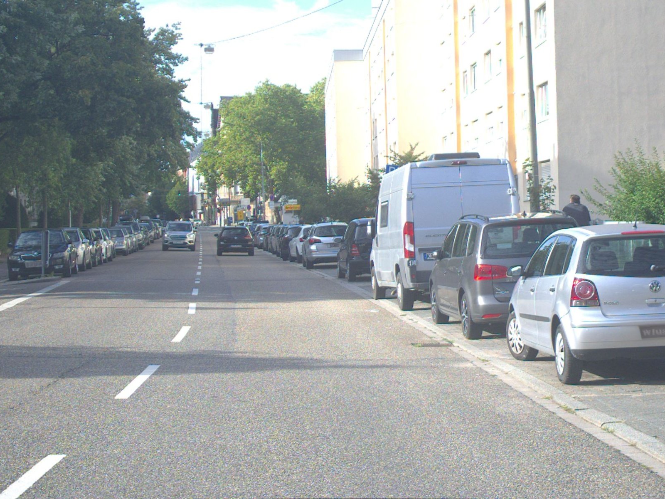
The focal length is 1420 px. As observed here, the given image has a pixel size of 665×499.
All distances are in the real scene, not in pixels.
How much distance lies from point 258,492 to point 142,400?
4323mm

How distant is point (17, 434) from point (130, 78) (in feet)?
146

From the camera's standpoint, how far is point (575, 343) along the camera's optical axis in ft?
42.2

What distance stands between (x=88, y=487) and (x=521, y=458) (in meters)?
2.89

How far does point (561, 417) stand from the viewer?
1135 centimetres

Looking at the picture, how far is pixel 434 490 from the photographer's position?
8246mm

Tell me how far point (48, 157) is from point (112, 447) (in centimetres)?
6301

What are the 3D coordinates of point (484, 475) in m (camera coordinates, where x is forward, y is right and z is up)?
(8.73, 0.93, -1.37)

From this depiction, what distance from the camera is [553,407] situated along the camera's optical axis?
11.9 meters

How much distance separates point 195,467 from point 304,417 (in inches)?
90.9

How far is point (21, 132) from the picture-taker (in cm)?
5906

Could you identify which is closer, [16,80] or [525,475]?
[525,475]

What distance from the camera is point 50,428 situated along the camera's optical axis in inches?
416

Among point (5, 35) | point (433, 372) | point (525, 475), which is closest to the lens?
point (525, 475)

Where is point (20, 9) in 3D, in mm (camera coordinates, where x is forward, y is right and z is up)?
(30683, -6692, 5119)

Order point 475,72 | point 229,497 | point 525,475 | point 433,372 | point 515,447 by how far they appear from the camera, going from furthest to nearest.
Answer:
point 475,72, point 433,372, point 515,447, point 525,475, point 229,497

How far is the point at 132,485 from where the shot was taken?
837 cm

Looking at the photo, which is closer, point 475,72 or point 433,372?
point 433,372

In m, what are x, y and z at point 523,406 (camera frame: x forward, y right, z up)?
(11.96, 1.61, -1.31)

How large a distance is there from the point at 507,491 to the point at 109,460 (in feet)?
8.52

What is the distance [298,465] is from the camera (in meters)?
9.09

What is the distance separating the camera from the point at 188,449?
380 inches

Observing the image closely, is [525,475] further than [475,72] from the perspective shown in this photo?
No
